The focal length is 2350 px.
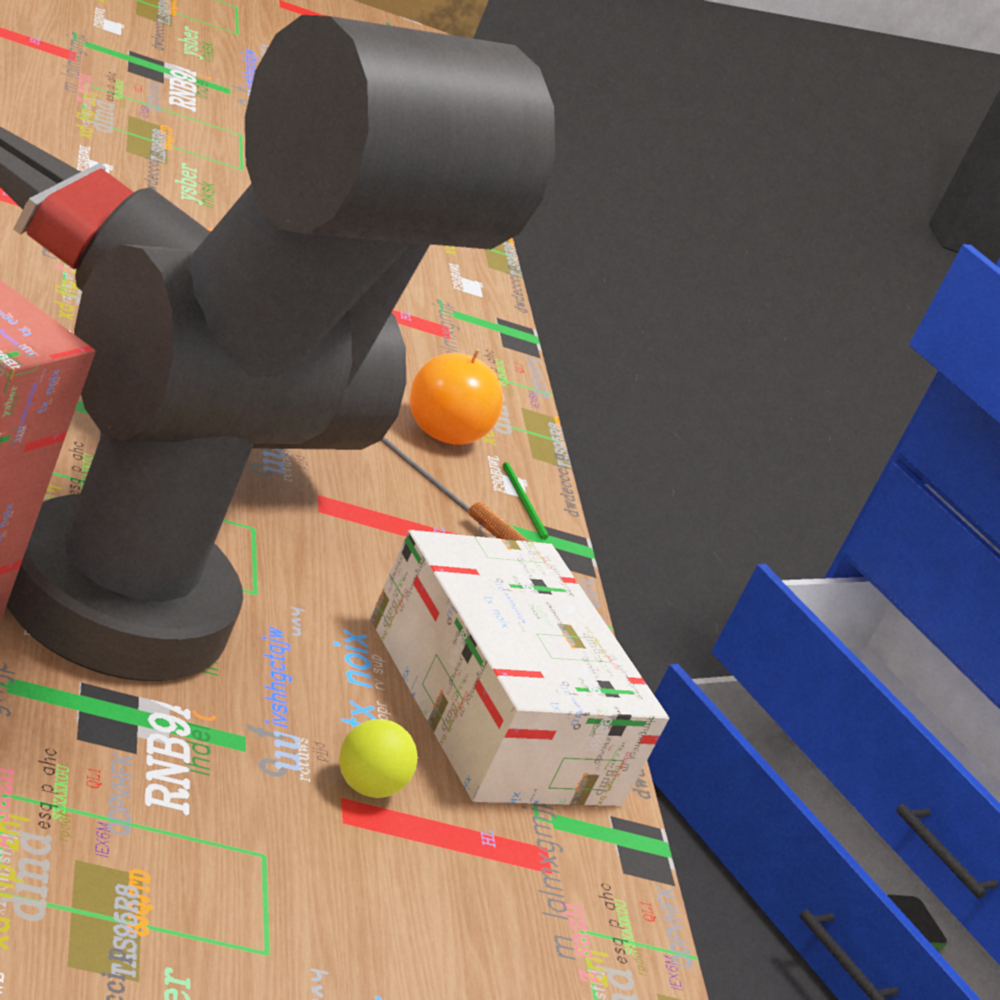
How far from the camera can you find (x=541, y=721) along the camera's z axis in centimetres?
121.7

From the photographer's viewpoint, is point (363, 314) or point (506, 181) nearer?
point (506, 181)

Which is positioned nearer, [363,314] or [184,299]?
[184,299]

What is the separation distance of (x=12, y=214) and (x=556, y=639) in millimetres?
558

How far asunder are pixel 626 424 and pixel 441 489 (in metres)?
1.72

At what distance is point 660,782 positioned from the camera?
8.062 feet

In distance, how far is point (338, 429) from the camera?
138.7 cm

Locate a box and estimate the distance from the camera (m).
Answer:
[516,671], 1.235 m

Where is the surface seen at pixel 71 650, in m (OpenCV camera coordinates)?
(-0.218, 0.077, 1.194)

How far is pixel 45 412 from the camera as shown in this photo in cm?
112.9

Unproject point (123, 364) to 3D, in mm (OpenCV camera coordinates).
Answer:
(-183, -66, 1143)

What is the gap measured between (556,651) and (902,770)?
1.08m

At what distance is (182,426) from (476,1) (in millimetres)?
1242

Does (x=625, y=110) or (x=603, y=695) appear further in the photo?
(x=625, y=110)

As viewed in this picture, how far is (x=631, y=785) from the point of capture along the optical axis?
1.28 m

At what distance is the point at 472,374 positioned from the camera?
1.54 meters

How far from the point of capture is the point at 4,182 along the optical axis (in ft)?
4.56

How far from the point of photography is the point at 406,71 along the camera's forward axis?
3.301 feet
